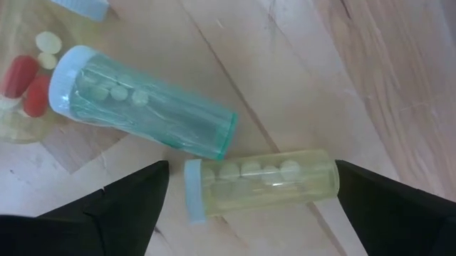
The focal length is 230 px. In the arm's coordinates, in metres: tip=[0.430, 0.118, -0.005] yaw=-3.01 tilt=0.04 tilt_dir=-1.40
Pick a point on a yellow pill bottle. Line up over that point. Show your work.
Yellow pill bottle: at (260, 180)
Going straight down, the gripper lands at: (250, 168)
Error right in the image: about 0.004 m
Error up in the image: about -0.003 m
Image right, in the arm's axes = (cos(yaw), sin(yaw)) = (cos(-3.01), sin(-3.01)) = (-0.991, -0.131)
Image up, in the arm's axes = (-sin(yaw), cos(yaw)) = (0.131, -0.991)
Move = error right * image right + error up * image up = 0.004 * (-0.991, -0.131) + (-0.003) * (0.131, -0.991) = (-0.004, 0.002) m
New position = tip + move = (0.430, 0.118) + (-0.004, 0.002) = (0.426, 0.120) m
Length of the move = sqrt((-0.004)^2 + 0.002^2) = 0.004 m
Lined up already (within 0.02 m)? 0.004 < 0.02, so yes
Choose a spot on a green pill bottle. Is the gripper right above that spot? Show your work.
Green pill bottle: at (142, 103)
Going straight down, the gripper lands at: (250, 168)
Error right in the image: about -0.044 m
Error up in the image: about 0.033 m
Image right, in the arm's axes = (cos(yaw), sin(yaw)) = (cos(-3.01), sin(-3.01)) = (-0.991, -0.131)
Image up, in the arm's axes = (-sin(yaw), cos(yaw)) = (0.131, -0.991)
Move = error right * image right + error up * image up = -0.044 * (-0.991, -0.131) + 0.033 * (0.131, -0.991) = (0.048, -0.027) m
New position = tip + move = (0.430, 0.118) + (0.048, -0.027) = (0.478, 0.091) m
Length of the move = sqrt(0.048^2 + (-0.027)^2) = 0.055 m
Lined up (within 0.02 m)? 0.055 >= 0.02, so no
